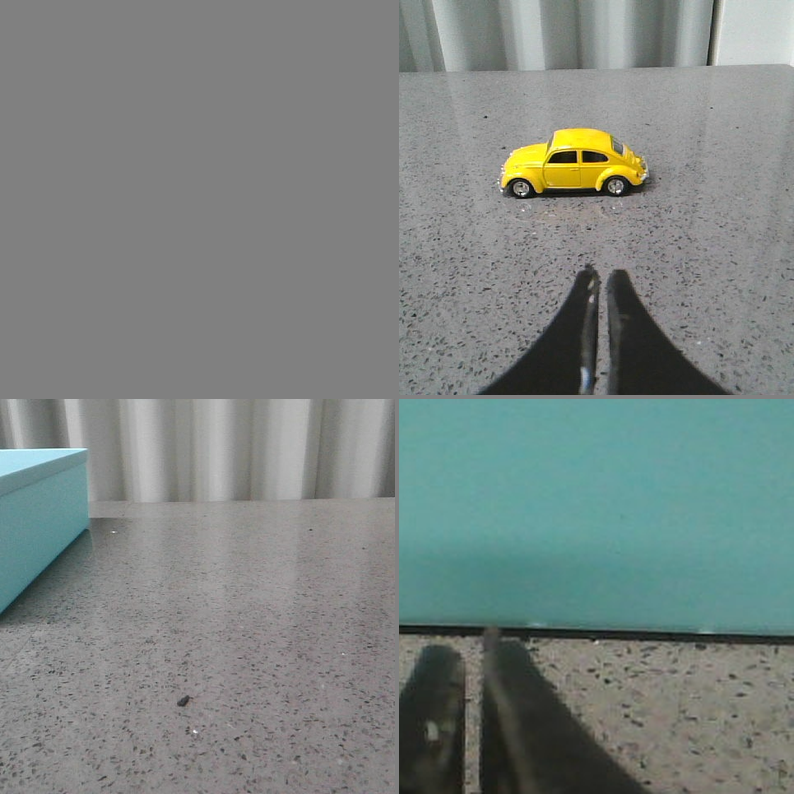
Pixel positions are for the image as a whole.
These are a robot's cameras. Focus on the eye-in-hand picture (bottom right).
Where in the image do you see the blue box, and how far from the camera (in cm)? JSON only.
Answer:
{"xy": [573, 422], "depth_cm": 17.1}

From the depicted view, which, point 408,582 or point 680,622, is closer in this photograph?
point 408,582

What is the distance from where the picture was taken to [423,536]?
0.186m

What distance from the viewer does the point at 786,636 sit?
231 mm

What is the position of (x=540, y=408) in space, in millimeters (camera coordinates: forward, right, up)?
(168, -11, 38)

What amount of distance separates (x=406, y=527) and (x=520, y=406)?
0.039m

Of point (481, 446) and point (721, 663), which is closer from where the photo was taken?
point (481, 446)

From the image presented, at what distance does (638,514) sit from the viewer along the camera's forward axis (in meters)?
0.190

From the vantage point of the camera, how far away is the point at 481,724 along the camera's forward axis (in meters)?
0.106

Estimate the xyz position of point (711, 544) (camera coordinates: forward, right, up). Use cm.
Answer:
(19.9, 2.6, 1.2)

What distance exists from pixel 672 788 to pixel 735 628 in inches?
1.99

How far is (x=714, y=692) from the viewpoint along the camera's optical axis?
0.689 ft

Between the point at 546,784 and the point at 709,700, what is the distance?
13.3cm

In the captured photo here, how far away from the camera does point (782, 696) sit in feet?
0.701

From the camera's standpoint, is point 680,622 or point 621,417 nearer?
point 621,417

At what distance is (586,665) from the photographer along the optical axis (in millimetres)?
210

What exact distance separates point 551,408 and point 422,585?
0.182ft

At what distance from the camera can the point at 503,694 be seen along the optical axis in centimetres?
9.6
